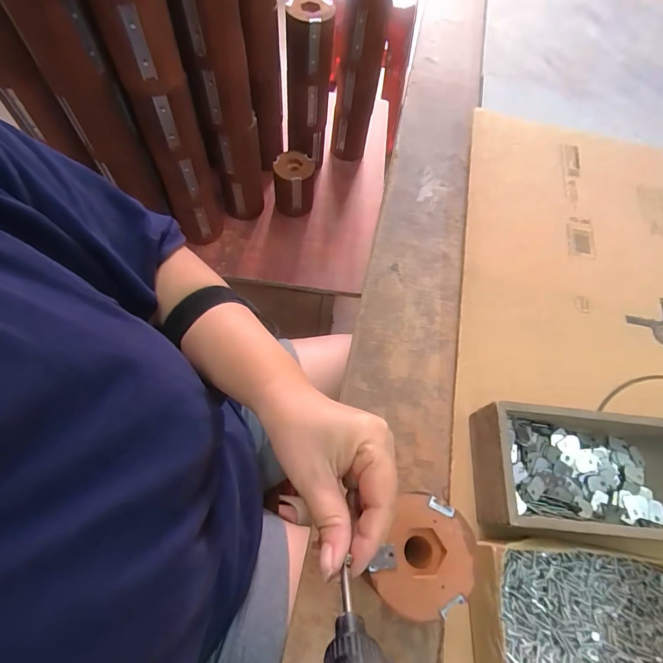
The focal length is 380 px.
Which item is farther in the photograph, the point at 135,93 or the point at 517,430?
the point at 135,93

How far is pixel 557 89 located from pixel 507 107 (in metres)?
0.086

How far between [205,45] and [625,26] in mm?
840

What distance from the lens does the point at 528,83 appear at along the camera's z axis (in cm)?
65.7

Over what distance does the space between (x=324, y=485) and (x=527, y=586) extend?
0.736 feet

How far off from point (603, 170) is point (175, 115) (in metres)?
0.607

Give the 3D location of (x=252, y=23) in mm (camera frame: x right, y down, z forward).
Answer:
(-135, -525, 649)

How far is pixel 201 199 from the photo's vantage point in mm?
655

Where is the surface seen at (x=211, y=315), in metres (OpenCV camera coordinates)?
(-0.089, -0.012, 0.281)

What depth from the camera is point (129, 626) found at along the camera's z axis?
0.169 m

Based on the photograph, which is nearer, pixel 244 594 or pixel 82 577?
pixel 82 577

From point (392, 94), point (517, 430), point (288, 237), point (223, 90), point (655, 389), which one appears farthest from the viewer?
point (392, 94)

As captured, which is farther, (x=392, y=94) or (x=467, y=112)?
(x=392, y=94)

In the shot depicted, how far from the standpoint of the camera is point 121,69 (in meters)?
0.463

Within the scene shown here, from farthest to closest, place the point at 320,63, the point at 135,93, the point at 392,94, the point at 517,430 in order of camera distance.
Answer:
the point at 392,94 > the point at 320,63 > the point at 135,93 > the point at 517,430

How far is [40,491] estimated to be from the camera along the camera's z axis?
0.148 metres

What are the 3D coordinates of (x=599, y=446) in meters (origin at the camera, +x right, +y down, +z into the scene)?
(0.266, 0.114, 0.386)

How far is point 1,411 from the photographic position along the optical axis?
0.449ft

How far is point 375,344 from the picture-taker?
438mm

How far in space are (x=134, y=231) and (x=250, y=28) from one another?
0.594 metres

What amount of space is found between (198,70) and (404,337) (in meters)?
0.451

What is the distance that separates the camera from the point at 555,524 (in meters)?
0.306

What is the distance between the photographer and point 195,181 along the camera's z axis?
61.3 cm
